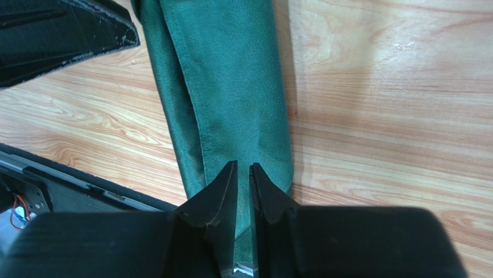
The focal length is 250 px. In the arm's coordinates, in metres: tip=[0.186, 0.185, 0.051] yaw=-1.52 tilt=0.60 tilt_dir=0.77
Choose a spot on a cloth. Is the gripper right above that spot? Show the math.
Cloth: at (211, 37)
Going straight down, the gripper lands at: (258, 148)
Offset right in the picture ≈ -0.032 m
Offset up in the picture ≈ 0.070 m
Picture right, in the arm's axes = (cos(yaw), sin(yaw)) = (cos(-1.52), sin(-1.52)) = (0.051, -0.999)
Picture up, in the arm's axes = (-sin(yaw), cos(yaw)) = (0.999, 0.051)
Move = offset right · picture right + offset up · picture up = -0.032 · (0.051, -0.999) + 0.070 · (0.999, 0.051) = (0.068, 0.036) m
Goal = tip + move = (0.186, 0.185) + (0.068, 0.036) = (0.254, 0.221) m
Length of the move = √(0.068² + 0.036²) = 0.077 m
Lined up (within 0.02 m)? 0.077 ≥ 0.02, so no
